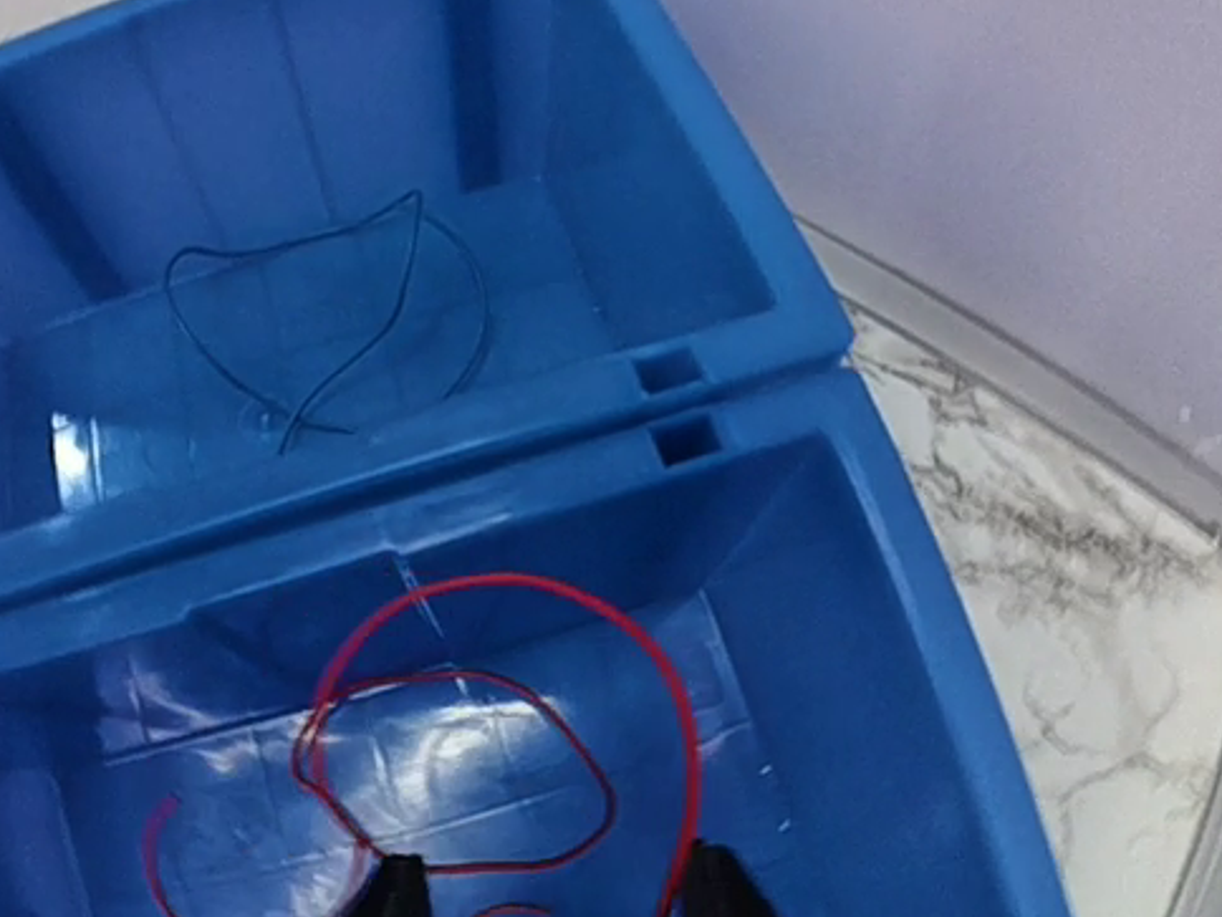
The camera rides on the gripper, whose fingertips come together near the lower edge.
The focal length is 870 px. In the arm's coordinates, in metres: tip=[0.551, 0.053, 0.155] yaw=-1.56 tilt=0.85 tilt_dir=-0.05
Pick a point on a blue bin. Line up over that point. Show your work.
Blue bin: at (473, 69)
Spot straight below the gripper: (524, 837)
Offset right in the picture ≈ -0.017 m
Offset up in the picture ≈ 0.208 m
Picture right, in the arm's axes = (cos(yaw), sin(yaw)) = (cos(-1.56), sin(-1.56)) = (0.011, -1.000)
Picture up, in the arm's axes = (-sin(yaw), cos(yaw)) = (1.000, 0.011)
Move = offset right * picture right + offset up * picture up = -0.017 * (0.011, -1.000) + 0.208 * (1.000, 0.011) = (0.208, 0.019) m
New position = tip + move = (0.551, 0.053) + (0.208, 0.019) = (0.759, 0.072) m
Distance to move = sqrt(0.208^2 + 0.019^2) = 0.209 m
Lined up before the move (within 0.02 m)? 0.209 >= 0.02, so no
